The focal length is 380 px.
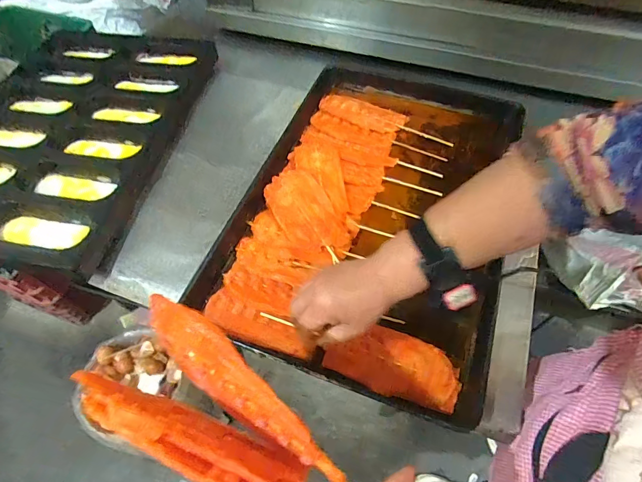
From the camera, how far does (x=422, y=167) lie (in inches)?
27.28

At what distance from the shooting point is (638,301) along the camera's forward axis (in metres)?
1.077

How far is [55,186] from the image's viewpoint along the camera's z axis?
2.154 feet

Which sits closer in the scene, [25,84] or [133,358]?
[25,84]

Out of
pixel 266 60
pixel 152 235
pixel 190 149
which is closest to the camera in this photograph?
pixel 152 235

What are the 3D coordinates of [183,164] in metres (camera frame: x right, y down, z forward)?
(-0.260, -0.145, 0.709)

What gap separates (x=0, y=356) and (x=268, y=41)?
4.364 ft

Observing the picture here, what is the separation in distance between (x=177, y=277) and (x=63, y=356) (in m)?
0.966

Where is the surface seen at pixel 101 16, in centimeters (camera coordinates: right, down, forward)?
(-63.2, -64.8, 108.2)

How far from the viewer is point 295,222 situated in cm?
59.6

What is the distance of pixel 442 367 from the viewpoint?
48.3cm

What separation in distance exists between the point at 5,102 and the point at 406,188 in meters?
0.828

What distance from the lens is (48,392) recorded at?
1.181 meters

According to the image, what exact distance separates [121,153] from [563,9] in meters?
0.894

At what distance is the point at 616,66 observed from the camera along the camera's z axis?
75.7cm

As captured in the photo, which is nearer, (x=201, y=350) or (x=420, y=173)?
(x=201, y=350)

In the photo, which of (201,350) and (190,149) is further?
(190,149)

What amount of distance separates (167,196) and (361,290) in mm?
447

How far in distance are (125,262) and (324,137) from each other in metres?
0.412

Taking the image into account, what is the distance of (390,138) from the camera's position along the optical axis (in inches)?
28.61

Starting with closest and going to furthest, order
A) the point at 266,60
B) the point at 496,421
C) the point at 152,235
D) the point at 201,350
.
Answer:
the point at 201,350, the point at 496,421, the point at 152,235, the point at 266,60

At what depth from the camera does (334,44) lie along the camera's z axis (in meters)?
0.920

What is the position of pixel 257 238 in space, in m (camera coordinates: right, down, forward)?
(-0.102, -0.004, 0.603)
